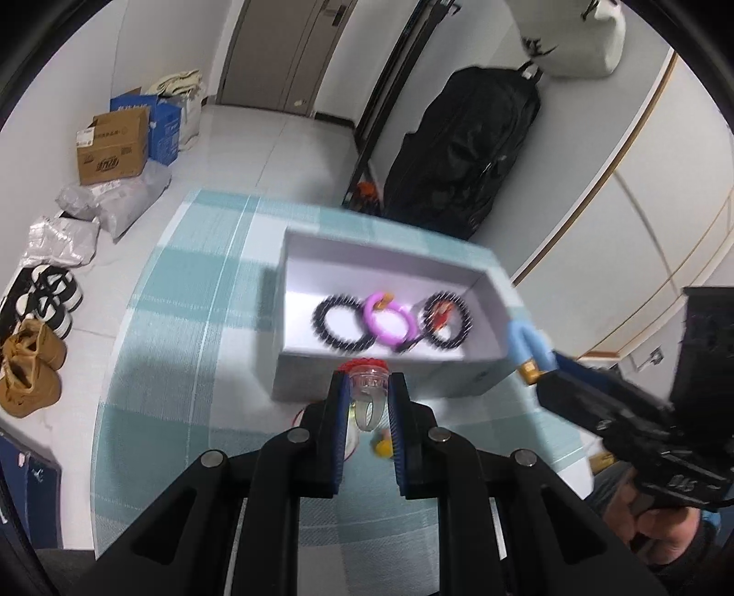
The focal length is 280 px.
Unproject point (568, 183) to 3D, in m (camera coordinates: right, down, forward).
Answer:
(0.341, -0.219, 0.350)

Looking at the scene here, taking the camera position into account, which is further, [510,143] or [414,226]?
[414,226]

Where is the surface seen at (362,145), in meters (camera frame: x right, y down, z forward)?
(-0.029, -1.164, 1.718)

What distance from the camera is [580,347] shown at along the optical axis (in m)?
0.87

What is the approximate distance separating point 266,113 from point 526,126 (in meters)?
2.15

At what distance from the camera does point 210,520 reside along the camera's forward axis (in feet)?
0.14

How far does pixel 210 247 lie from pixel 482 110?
18.47 inches

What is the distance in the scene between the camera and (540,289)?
0.52m

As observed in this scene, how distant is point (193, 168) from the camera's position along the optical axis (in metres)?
0.98

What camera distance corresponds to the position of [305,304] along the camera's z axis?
0.22 metres

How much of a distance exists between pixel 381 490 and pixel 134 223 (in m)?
1.05

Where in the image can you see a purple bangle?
(390, 321)

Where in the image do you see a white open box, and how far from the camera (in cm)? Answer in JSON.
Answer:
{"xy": [293, 366], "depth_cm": 13.5}

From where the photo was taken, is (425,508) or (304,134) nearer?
(425,508)

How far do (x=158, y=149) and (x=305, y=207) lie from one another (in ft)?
3.44

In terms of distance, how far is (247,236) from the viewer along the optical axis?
249 mm

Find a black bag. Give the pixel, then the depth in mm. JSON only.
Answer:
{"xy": [458, 151], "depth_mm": 427}

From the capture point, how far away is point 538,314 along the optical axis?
0.61 meters

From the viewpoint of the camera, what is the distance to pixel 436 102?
468 mm
